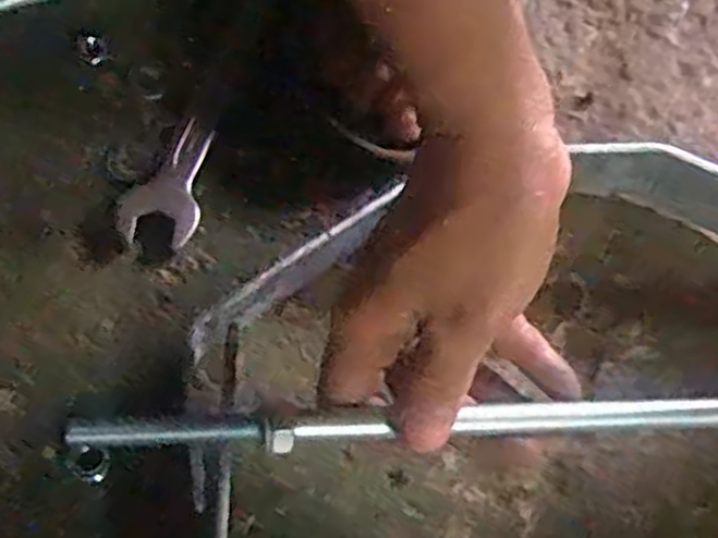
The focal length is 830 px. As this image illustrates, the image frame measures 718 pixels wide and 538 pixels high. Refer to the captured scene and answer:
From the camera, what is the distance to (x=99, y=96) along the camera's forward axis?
0.438 metres

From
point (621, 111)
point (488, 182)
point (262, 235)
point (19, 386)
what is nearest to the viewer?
point (488, 182)

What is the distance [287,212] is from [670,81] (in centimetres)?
24.9

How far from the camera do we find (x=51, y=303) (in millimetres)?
388

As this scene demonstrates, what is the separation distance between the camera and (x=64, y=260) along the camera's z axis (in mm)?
398

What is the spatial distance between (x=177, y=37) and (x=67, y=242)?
5.51 inches

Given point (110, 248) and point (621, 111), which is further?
point (621, 111)

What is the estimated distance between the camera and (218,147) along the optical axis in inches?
17.29

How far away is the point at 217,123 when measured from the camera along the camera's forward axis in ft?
1.459

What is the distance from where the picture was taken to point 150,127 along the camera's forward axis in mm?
440

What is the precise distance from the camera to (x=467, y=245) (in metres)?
0.296

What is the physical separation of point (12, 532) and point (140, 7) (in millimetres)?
289

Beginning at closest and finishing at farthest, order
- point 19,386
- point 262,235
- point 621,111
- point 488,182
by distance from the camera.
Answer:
point 488,182
point 19,386
point 262,235
point 621,111

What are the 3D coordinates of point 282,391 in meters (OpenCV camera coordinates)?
(-0.038, 0.058, 0.399)

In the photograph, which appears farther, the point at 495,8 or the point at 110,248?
the point at 110,248

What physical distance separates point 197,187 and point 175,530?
0.562ft

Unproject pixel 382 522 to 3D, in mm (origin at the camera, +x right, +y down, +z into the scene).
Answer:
(9, 111, 380)

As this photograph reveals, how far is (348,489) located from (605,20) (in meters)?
0.333

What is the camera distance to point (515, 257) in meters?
0.299

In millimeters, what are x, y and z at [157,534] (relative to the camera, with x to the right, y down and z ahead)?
(-87, 113, 352)

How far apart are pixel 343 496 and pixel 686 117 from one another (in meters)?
0.299

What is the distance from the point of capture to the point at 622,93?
1.679 feet
